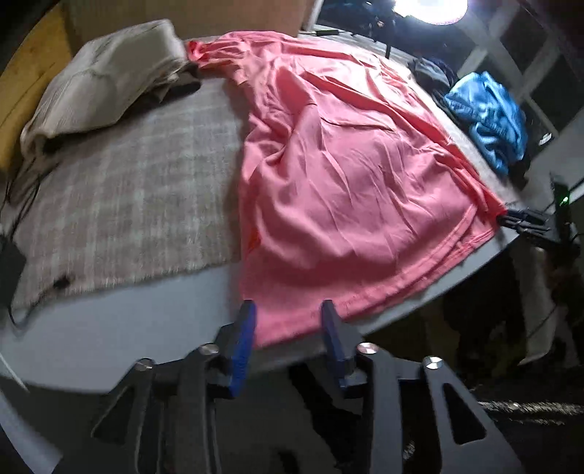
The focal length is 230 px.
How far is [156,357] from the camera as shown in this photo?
5.43 inches

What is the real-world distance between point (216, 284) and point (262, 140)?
0.14m

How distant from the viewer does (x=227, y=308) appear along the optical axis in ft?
0.54

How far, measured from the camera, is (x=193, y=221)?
182 mm

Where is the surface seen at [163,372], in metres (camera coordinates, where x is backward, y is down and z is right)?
(-0.065, 0.048, -0.047)

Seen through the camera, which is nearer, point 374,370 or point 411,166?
point 374,370

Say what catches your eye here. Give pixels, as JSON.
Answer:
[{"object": "pink T-shirt", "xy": [347, 164]}, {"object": "grey table", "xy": [110, 328]}, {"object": "folded beige garment", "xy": [102, 84]}, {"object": "black adapter", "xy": [7, 263]}, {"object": "plaid rug", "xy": [128, 190]}]

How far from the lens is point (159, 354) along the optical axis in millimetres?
140

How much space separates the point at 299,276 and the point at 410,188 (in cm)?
16.8

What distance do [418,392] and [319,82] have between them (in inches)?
14.39

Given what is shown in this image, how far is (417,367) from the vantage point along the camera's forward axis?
0.219 ft

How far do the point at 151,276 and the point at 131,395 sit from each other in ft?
0.42

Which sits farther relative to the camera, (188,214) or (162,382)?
(188,214)

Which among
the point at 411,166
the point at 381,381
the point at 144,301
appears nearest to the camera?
the point at 381,381

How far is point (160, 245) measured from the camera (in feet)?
0.55

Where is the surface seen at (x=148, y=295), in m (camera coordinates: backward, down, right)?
(-0.154, 0.042, -0.115)

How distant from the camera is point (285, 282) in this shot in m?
0.16

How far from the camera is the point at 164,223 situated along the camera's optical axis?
0.17m
